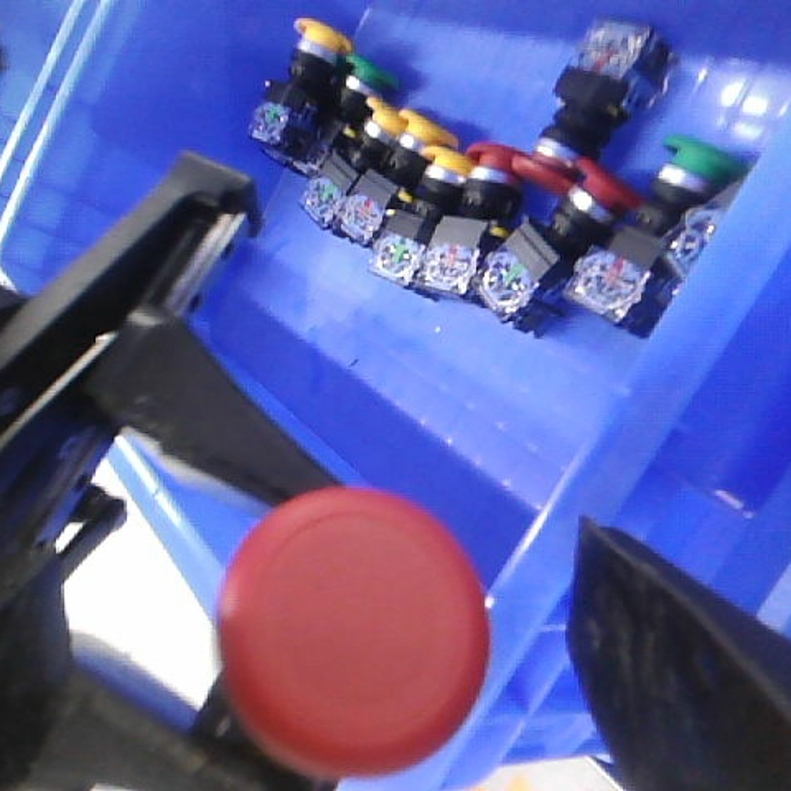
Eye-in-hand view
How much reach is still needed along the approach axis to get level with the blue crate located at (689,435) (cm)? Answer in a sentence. The fingertips would come level with the blue crate located at (689,435) after a forward move of 6 cm.
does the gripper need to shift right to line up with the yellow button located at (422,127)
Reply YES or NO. YES
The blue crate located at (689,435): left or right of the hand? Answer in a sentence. Relative to the end effector, the blue crate located at (689,435) falls on the right.
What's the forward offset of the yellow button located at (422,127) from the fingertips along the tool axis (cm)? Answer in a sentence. The fingertips would come level with the yellow button located at (422,127) after a forward move of 36 cm.
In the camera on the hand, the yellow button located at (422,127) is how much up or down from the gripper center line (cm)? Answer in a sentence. To line the gripper up with the yellow button located at (422,127) in its own frame, it must move 4 cm up.
